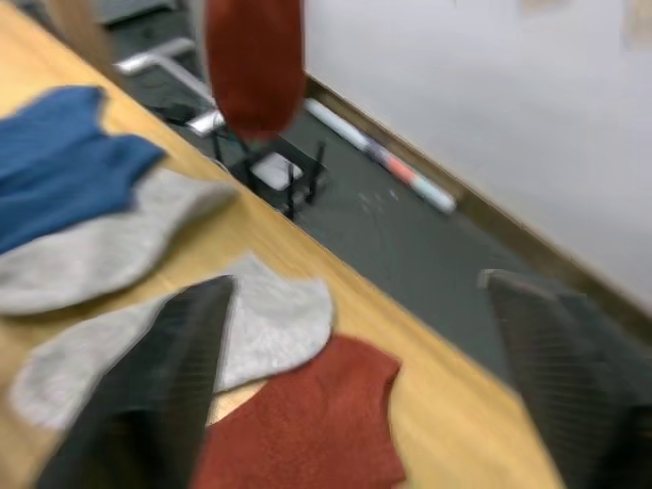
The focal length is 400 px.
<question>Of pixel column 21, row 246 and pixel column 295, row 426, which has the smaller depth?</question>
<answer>pixel column 295, row 426</answer>
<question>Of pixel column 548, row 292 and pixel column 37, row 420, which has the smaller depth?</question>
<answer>pixel column 548, row 292</answer>
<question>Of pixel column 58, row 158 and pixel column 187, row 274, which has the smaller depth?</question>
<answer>pixel column 187, row 274</answer>
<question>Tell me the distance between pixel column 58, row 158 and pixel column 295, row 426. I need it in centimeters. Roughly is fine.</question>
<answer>31</answer>
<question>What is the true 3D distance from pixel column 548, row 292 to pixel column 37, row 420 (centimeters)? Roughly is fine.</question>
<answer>28</answer>
